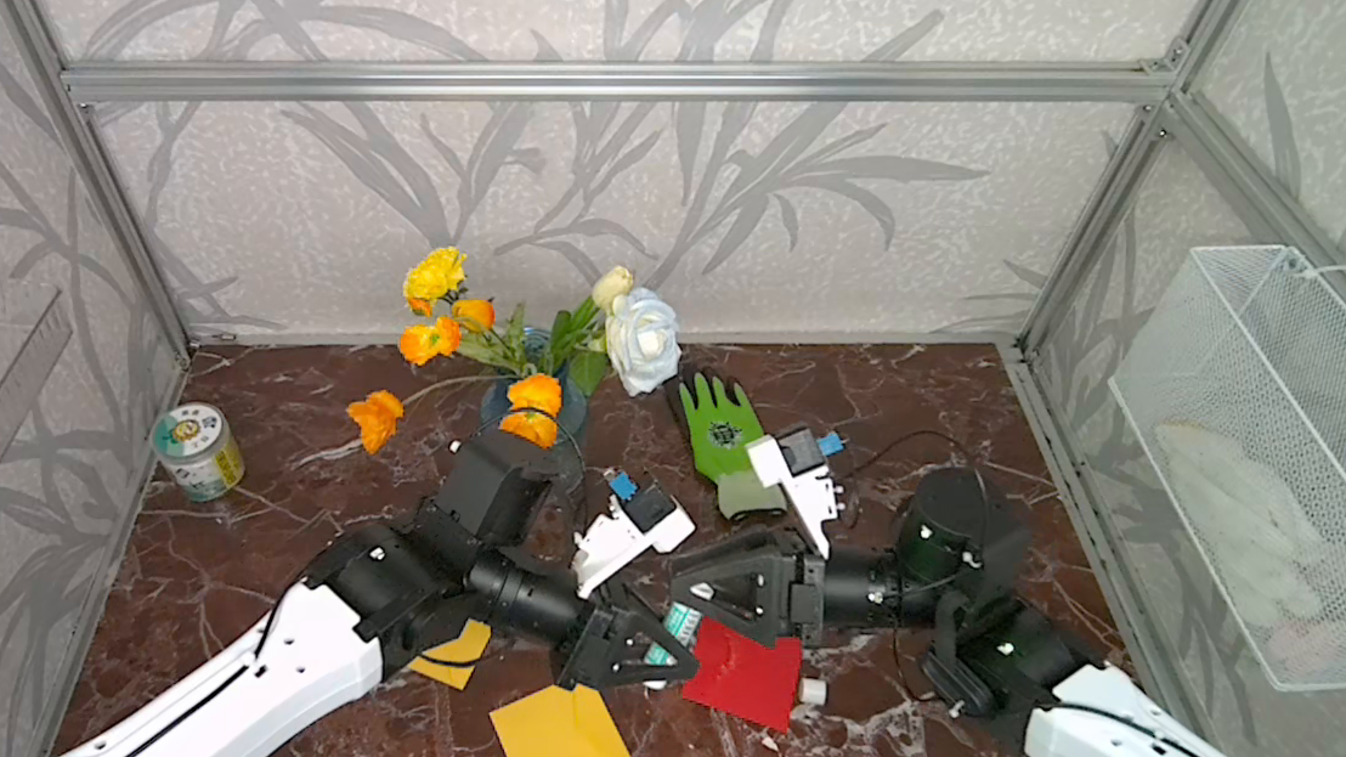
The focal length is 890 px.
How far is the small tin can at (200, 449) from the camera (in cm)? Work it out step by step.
Opposite edges: (170, 407), (230, 491)
Real size ≈ 11.9 cm
Size in the image = sqrt((230 - 170)^2 + (491 - 407)^2) = 103 px
Distance from the camera = focal length * real size / size in the image = 890 * 11.9 / 103 = 102.8 cm
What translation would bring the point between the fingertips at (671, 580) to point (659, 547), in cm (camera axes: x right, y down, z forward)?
-1.3, -2.9, -3.7
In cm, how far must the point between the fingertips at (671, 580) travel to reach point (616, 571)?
6.4
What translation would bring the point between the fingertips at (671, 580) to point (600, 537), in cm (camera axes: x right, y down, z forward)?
-5.2, -3.5, -3.4
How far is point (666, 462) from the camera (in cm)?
110.9
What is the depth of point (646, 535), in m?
0.607
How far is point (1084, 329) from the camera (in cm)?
117.7
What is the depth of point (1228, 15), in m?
0.889
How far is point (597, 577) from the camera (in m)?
0.605
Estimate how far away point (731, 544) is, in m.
0.669
